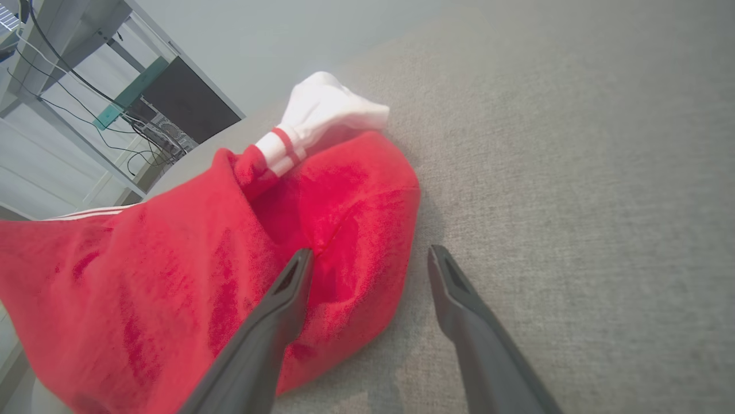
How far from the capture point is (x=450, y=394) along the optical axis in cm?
9.8

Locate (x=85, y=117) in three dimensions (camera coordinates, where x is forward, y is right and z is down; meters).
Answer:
(2.087, -2.168, -0.887)

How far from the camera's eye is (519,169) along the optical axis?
124 millimetres

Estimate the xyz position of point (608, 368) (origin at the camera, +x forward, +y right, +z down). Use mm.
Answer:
(79, 70, 39)

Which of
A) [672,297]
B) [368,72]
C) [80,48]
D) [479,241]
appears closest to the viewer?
[672,297]

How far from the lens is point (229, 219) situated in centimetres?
13.0

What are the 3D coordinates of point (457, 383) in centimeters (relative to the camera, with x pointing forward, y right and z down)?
(9.8, 3.2, 5.3)

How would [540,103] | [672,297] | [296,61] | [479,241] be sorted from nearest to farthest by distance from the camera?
1. [672,297]
2. [479,241]
3. [540,103]
4. [296,61]

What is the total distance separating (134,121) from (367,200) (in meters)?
1.71

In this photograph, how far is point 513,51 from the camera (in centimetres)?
17.3

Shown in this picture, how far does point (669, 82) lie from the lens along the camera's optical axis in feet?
0.36

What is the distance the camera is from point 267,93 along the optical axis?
76.8cm

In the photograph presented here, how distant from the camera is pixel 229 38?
65.7cm

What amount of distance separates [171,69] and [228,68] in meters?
1.05

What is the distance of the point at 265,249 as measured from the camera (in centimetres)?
12.0

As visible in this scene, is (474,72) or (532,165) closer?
(532,165)

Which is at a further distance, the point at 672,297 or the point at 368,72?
the point at 368,72

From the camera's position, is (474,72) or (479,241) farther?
(474,72)

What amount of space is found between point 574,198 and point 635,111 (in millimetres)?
48

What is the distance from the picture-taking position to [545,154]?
4.79 inches

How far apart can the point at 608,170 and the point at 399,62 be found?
20.3 cm

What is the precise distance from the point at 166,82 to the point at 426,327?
5.931ft

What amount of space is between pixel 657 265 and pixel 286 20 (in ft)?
2.45
